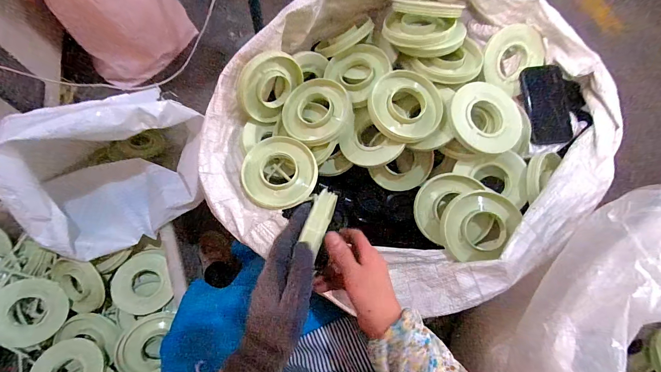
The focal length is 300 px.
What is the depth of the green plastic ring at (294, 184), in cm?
52.4
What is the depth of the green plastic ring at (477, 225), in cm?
51.0
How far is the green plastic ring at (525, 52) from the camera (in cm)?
60.2
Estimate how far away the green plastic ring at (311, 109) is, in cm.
56.9
